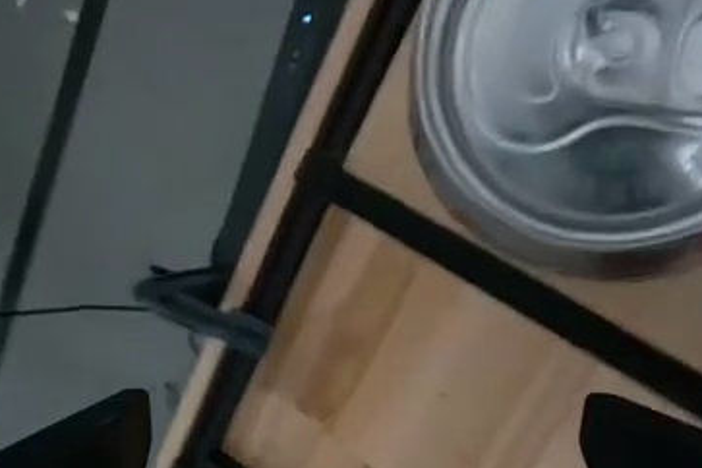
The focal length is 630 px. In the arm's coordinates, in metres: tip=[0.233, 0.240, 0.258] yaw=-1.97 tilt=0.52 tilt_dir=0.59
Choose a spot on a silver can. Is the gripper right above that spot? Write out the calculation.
Silver can: pixel (644, 87)
Spot straight below the gripper: (542, 319)
Error right in the image ≈ 0.043 m
Error up in the image ≈ 0.080 m
Image right, in the arm's axes = (cos(yaw), sin(yaw)) = (cos(-1.97), sin(-1.97)) = (-0.389, -0.921)
Image up, in the arm's axes = (-sin(yaw), cos(yaw)) = (0.921, -0.389)
Move = error right × image right + error up × image up = 0.043 × (-0.389, -0.921) + 0.080 × (0.921, -0.389) = (0.057, -0.071) m
Target = tip + move = (0.233, 0.240) + (0.057, -0.071) = (0.290, 0.169) m
Distance to move = √(0.057² + (-0.071)²) = 0.091 m
Lined up (within 0.02 m)? 0.091 ≥ 0.02, so no
